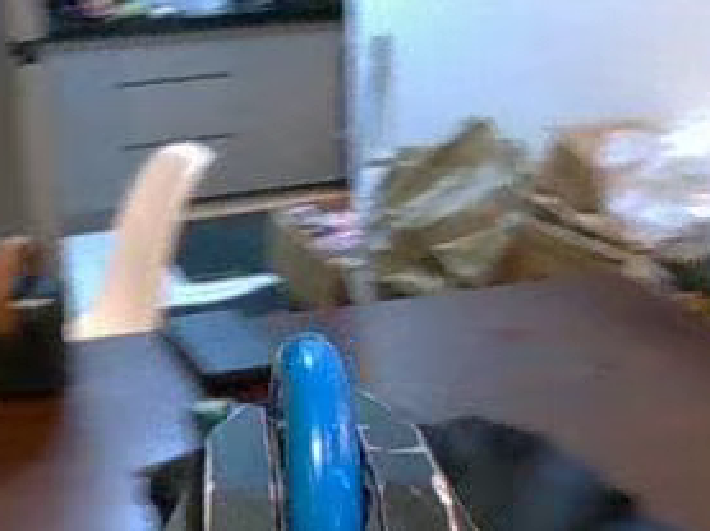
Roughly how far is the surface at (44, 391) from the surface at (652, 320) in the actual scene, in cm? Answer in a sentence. It comes to 46 cm.
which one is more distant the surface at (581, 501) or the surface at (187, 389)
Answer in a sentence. The surface at (187, 389) is farther.
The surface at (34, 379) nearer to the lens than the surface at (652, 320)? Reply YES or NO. YES.
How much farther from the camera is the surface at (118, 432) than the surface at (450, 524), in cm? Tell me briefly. Looks like 55 cm.
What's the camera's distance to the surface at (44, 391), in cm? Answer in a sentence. That's 68 cm.
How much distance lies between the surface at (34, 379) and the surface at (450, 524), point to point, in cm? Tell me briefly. ~64 cm
